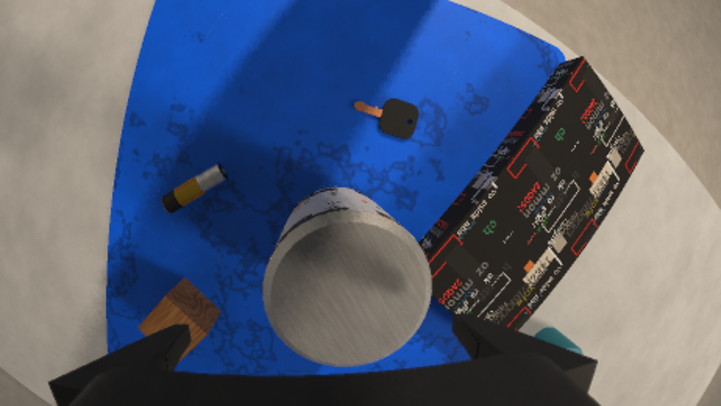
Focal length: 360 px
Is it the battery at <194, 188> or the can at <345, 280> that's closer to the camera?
The can.
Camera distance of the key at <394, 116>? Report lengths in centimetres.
24 cm.
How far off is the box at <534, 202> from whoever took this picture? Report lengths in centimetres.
23 cm.
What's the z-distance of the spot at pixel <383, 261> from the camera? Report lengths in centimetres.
14 cm.
